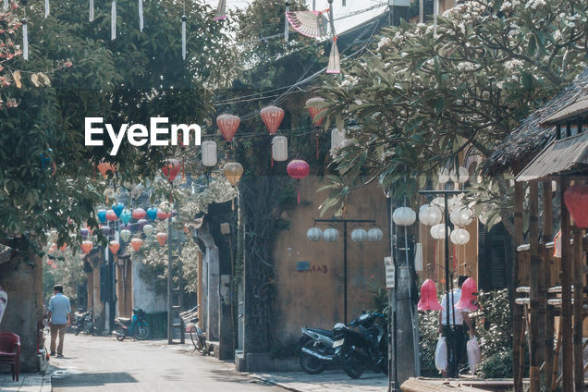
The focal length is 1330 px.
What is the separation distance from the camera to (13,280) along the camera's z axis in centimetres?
3129

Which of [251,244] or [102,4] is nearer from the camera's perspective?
[102,4]

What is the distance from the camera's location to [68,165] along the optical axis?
2102 cm

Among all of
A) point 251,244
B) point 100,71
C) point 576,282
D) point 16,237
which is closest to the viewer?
point 576,282

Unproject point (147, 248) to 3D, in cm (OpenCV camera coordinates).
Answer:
(-681, 243, 6182)

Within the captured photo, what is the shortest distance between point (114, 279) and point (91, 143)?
52.9 m

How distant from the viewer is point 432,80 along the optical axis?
17610 mm

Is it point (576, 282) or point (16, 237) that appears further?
point (16, 237)

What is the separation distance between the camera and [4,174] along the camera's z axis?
1838 centimetres

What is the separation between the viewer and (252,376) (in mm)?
31935

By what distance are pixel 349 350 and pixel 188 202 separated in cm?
2080

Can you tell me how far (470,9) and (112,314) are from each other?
58.4 meters

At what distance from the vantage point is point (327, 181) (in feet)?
114

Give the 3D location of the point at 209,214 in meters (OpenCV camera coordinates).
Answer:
(-2.49, 0.53, 39.22)

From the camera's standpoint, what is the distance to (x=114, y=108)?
2392cm

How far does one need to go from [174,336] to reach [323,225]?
25.3m

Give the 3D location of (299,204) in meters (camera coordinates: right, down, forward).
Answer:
(0.13, 0.23, 35.47)

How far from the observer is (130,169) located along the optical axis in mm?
23726

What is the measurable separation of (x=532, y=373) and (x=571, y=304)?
114 cm

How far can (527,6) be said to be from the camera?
18.5 meters

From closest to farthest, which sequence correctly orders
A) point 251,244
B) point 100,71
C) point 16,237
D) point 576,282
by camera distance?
point 576,282 < point 100,71 < point 16,237 < point 251,244

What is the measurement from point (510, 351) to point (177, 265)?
38.6 meters

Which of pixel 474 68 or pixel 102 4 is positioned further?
pixel 102 4
